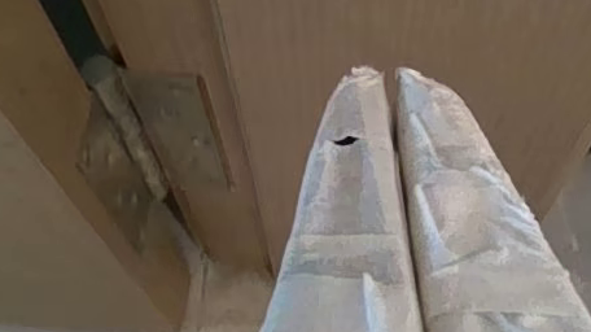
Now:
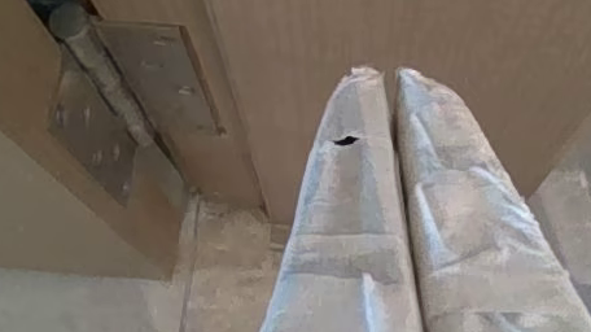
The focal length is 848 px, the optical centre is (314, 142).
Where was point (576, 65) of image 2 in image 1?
[553, 108]
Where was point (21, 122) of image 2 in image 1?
[55, 155]
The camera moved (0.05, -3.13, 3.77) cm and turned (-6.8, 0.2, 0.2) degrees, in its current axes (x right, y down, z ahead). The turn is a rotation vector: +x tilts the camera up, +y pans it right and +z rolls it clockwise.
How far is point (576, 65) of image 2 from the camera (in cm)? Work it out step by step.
In image 1: (553, 108)
Lens distortion: small
Corrected for the turn = (553, 108) rotated by (6.8, -0.2, -0.2) degrees = (552, 5)
Parallax in y = 5 - 65 = -60 px
Pixels from centre = 5 - 142 = -137 px
Depth = (focal length * move down - pixels from centre * move ahead) / parallax = (848 * (-3.13) - (-137) * 3.77) / (-60) = (-2654.24 - (-516.49)) / (-60) = -2137.75 / (-60) = 35.6 cm
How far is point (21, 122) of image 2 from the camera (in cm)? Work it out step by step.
In image 1: (55, 155)
Lens distortion: small
Corrected for the turn = (55, 155) rotated by (6.8, -0.2, -0.2) degrees = (50, 55)
Parallax in y = 55 - 122 = -67 px
Pixels from centre = 55 - 142 = -87 px
Depth = (focal length * move down - pixels from centre * move ahead) / parallax = (848 * (-3.13) - (-87) * 3.77) / (-67) = (-2654.24 - (-327.99)) / (-67) = -2326.25 / (-67) = 34.7 cm
